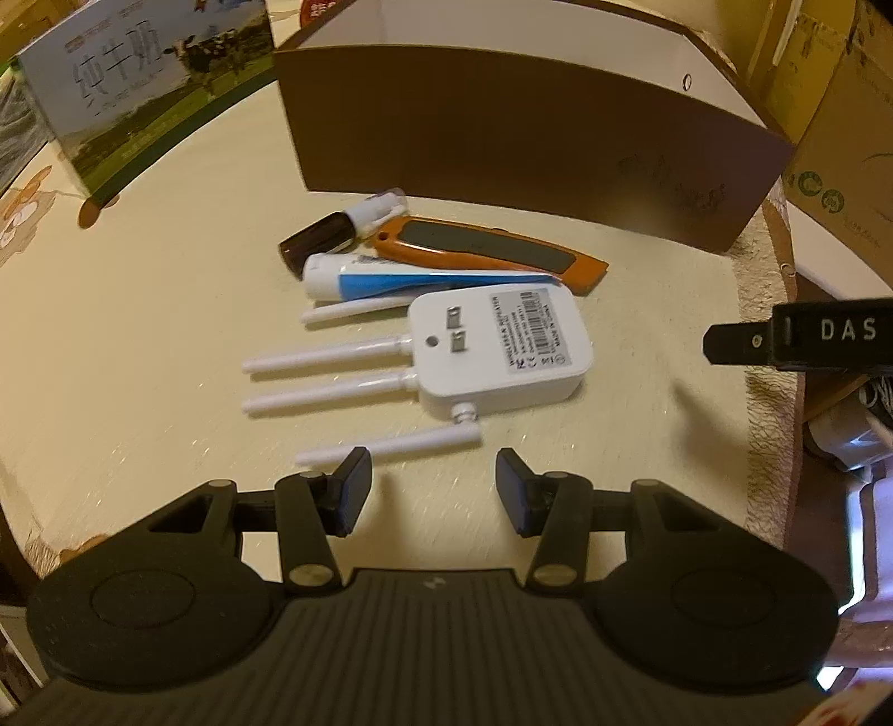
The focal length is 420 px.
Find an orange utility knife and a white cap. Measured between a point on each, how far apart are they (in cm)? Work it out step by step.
Orange utility knife: pixel (413, 240), depth ≈ 24.6 cm
White cap: pixel (367, 215), depth ≈ 25.9 cm
Offset across the image ≈ 3.8 cm
Depth offset = 25.9 − 24.6 = 1.3 cm
Total distance = √(offset across the image² + depth offset²) = √(3.8² + 1.3²) = 4.0 cm
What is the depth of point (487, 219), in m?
0.281
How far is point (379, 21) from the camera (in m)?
0.347
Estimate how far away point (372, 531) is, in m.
0.187
